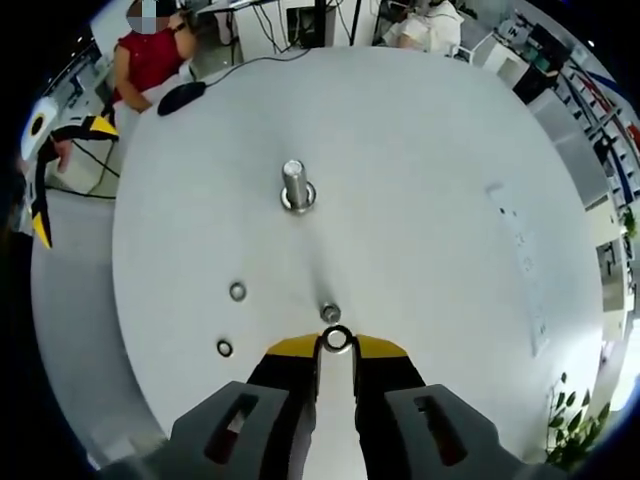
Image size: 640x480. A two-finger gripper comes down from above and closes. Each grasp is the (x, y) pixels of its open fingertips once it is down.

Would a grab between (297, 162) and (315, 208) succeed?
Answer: Yes

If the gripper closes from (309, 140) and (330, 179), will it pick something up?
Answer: No

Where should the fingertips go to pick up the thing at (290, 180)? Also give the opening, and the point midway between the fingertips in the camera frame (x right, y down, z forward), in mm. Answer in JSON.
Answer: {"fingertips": [[275, 189], [318, 182]], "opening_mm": 41, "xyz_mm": [-28, -54, 189]}

